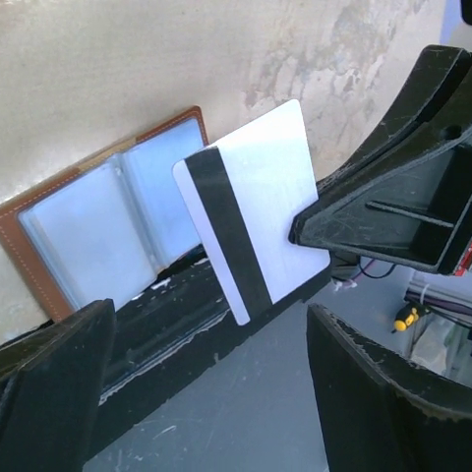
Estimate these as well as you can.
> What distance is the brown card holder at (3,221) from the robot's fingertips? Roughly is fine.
The separation between the fingertips and the brown card holder at (3,221) measures 14 centimetres.
